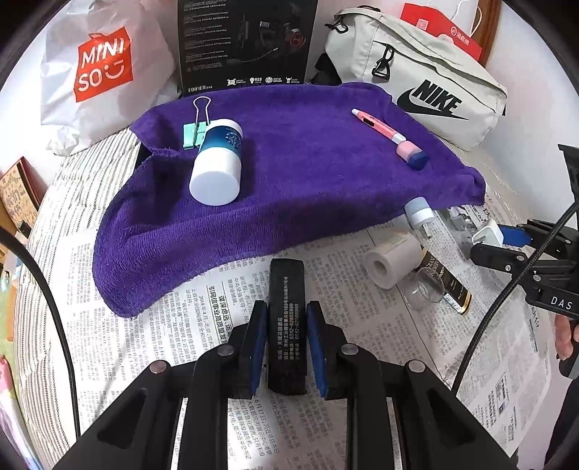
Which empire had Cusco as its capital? The Inca Empire
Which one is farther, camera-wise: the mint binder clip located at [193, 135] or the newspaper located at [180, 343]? The mint binder clip, it's more distant.
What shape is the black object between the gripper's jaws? Rectangular
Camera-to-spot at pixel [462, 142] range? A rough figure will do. 29 cm from the camera.
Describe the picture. Black gripper jaws hold or hover around a slim black object on newspaper, with a purple cloth, a white Nike bag and assorted small items nearby.
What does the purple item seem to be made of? Soft fabric, like towelling
